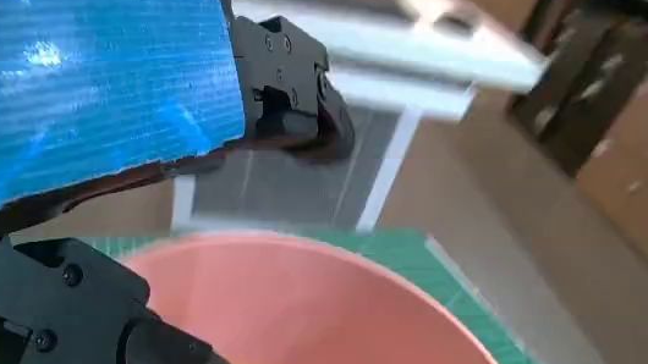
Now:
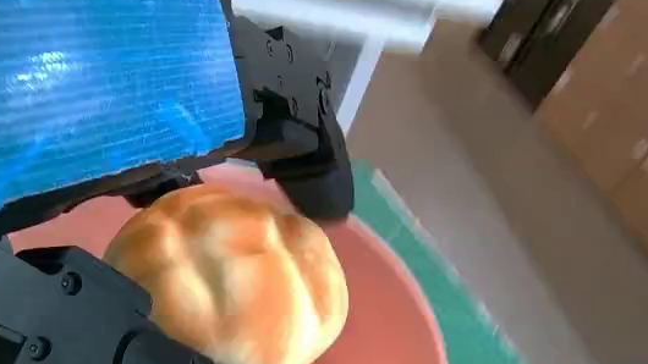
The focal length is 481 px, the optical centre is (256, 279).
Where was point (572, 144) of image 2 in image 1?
[615, 211]
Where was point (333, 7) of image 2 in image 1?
[373, 81]
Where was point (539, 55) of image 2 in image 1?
[573, 125]
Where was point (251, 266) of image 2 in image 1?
moved
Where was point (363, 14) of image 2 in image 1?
[403, 86]
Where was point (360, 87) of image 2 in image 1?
[398, 155]
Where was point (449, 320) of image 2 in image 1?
out of view
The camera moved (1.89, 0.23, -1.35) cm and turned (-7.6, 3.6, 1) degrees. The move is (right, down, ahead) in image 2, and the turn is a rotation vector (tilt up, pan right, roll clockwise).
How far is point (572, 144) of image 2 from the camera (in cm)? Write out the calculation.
Match in image 1: (615, 211)
Lens distortion: small
Without the rotation = (615, 211) rotated by (7.6, -3.6, -1) degrees = (577, 143)
Shift in x = 577 - 572 = 5 px, too small to triangulate
Estimated depth ≈ 234.7 cm
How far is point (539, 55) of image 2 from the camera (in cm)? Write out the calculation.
Match in image 1: (573, 125)
Lens distortion: small
Without the rotation = (573, 125) rotated by (7.6, -3.6, -1) degrees = (543, 53)
Shift in x = 543 - 539 = 4 px, too small to triangulate
Estimated depth ≈ 256.9 cm
